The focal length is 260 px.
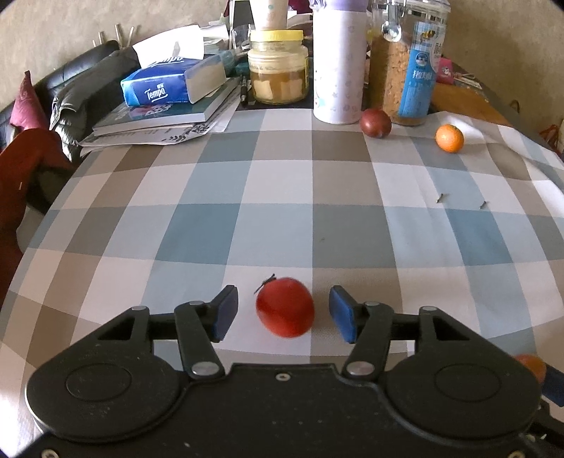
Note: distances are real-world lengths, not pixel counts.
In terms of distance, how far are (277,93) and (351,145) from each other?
0.144 meters

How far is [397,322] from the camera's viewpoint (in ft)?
0.296

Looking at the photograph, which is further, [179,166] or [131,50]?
[131,50]

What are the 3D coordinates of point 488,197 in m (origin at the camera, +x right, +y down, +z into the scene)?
(0.229, -0.036, 0.228)

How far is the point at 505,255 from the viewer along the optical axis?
0.598ft

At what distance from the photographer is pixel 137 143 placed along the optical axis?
12.67 inches

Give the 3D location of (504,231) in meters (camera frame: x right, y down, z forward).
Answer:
(0.225, 0.002, 0.199)

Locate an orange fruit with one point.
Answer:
(530, 364)

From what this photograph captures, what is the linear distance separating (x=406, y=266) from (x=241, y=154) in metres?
0.209

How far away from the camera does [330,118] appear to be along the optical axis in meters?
0.315

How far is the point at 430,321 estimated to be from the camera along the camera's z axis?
80 mm

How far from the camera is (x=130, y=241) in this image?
0.217 metres

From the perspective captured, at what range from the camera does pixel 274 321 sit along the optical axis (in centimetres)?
14.0

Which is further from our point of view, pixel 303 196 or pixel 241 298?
pixel 303 196

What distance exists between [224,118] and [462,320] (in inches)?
14.50

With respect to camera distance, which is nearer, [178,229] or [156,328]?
[156,328]

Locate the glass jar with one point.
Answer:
[405,70]

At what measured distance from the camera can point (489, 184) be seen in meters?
0.242

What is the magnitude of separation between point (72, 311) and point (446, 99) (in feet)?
1.938
